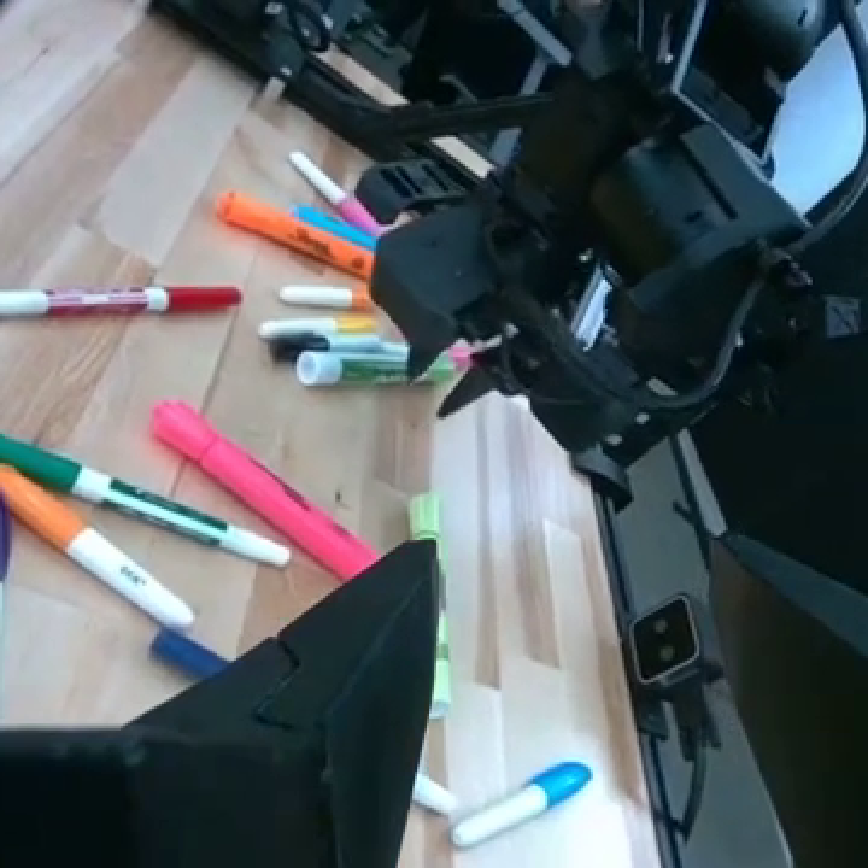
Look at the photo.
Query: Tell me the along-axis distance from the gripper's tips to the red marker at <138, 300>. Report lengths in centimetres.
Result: Approximately 27.9 cm.
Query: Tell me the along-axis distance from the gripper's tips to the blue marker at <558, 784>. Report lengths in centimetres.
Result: Approximately 18.5 cm.
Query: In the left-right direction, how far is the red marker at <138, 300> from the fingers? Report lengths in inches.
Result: Roughly 7.5 in left.
